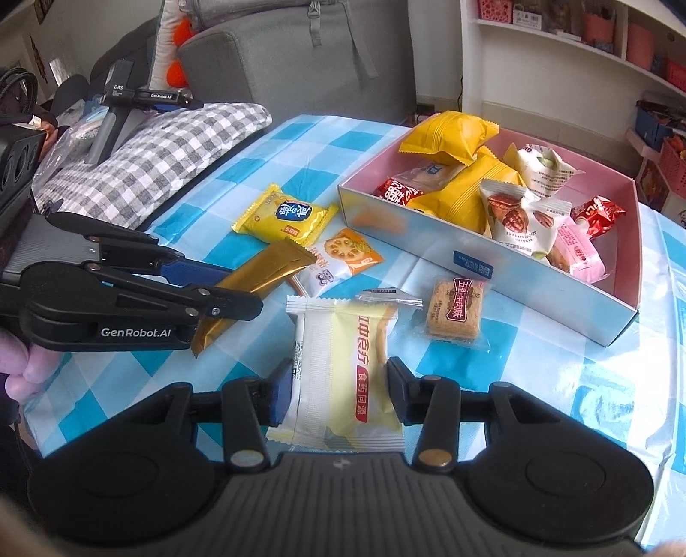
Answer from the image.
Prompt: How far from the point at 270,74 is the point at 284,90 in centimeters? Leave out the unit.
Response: 4.8

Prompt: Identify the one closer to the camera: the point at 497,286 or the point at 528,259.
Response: point at 528,259

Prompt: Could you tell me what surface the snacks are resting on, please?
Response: They are on a table covered with a shiny blue and white checked cloth.

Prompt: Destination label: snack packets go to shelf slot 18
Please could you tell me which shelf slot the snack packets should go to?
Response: Shelf slot 18.

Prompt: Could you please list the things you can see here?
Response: There are wrapped snacks, an open box, black grippers, a checked tablecloth, a checked cushion, a grey sofa and white shelves.

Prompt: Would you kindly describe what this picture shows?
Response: A black gripper holds a pale wrapped snack in front of an open box of assorted packets, while another gripper at the left holds a gold-coloured packet.

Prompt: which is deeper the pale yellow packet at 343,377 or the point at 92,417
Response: point at 92,417

